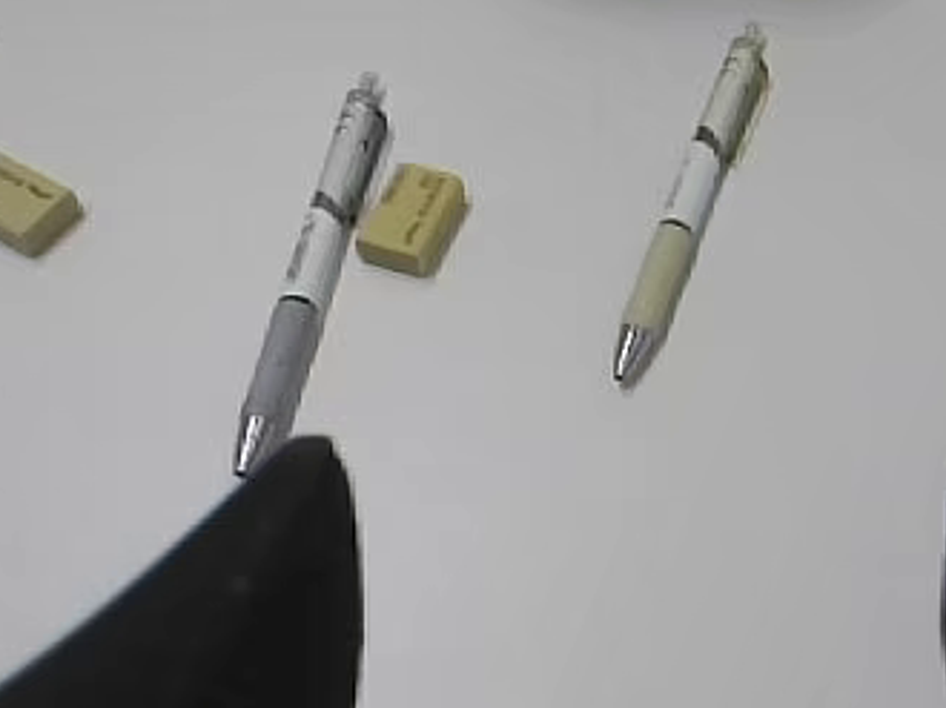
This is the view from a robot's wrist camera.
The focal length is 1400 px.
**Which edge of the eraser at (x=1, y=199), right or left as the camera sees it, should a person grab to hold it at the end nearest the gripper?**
right

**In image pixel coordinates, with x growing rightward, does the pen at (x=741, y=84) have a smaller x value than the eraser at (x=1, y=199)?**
no

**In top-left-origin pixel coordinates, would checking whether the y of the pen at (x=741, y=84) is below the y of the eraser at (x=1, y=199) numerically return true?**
yes

